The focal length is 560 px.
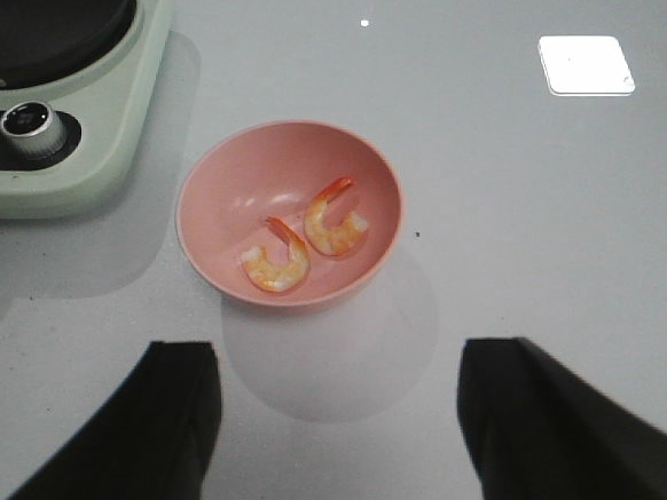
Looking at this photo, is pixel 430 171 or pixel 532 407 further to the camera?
pixel 430 171

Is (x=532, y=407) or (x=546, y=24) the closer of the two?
(x=532, y=407)

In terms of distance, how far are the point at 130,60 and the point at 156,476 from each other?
384 mm

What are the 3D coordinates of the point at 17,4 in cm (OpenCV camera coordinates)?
(-24.9, -19.4, 43.9)

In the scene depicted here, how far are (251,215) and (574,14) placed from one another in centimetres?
36.0

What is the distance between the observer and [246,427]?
0.325 metres

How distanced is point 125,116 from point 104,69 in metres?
0.051

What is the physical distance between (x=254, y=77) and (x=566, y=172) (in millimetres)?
261

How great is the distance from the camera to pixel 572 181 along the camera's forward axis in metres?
0.413

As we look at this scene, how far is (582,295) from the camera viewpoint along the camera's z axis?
1.198 feet

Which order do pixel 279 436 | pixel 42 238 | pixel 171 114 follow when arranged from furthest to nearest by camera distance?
pixel 171 114 > pixel 42 238 > pixel 279 436

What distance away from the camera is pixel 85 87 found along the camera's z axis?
386 mm

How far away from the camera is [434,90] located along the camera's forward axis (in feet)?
1.523

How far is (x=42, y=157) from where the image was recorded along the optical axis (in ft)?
1.145

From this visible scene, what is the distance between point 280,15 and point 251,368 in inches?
13.31

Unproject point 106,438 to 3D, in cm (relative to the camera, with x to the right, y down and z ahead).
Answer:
(-3.3, 2.8, 8.4)

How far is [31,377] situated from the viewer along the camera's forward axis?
0.341 meters

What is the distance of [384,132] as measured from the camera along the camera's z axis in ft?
1.448

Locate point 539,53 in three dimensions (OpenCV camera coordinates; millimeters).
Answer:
(177, -170, 486)

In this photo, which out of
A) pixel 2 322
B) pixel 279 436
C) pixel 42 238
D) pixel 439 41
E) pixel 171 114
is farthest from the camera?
pixel 439 41

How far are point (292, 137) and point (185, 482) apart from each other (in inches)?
11.93

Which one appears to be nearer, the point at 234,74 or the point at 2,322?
the point at 2,322

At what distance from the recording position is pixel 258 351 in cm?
34.9
